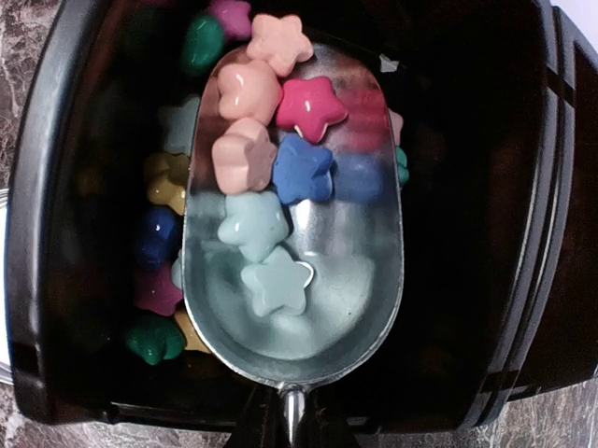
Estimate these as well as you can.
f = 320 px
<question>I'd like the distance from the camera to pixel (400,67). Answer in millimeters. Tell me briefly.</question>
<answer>Around 122mm.</answer>
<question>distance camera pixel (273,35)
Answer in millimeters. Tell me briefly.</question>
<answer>Close to 91mm.</answer>
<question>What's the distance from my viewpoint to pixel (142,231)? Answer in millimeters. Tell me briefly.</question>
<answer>89mm from the camera.</answer>
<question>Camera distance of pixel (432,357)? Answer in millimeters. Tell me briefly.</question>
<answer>91mm.</answer>
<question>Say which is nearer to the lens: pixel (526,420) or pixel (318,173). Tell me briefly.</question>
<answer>That's pixel (318,173).</answer>
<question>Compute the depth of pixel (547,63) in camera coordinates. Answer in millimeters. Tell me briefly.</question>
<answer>Roughly 61mm from the viewpoint.</answer>
